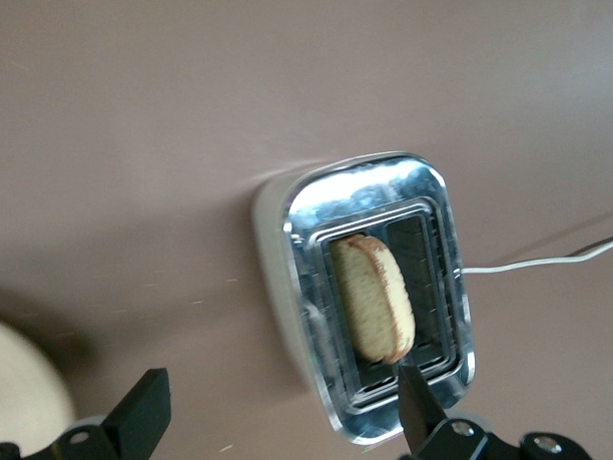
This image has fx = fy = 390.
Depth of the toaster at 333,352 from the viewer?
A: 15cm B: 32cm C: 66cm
B: 32cm
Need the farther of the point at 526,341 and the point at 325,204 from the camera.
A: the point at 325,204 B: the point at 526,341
B: the point at 526,341
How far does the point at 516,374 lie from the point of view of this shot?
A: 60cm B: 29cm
A: 60cm
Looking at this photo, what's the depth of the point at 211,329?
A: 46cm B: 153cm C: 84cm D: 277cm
A: 46cm
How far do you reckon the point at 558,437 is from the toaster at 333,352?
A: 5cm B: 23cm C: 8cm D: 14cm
B: 23cm
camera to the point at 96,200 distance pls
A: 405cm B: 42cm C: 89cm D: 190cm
B: 42cm
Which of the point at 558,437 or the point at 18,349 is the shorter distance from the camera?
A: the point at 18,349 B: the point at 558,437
B: the point at 558,437
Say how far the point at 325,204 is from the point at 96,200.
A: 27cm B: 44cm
A: 27cm
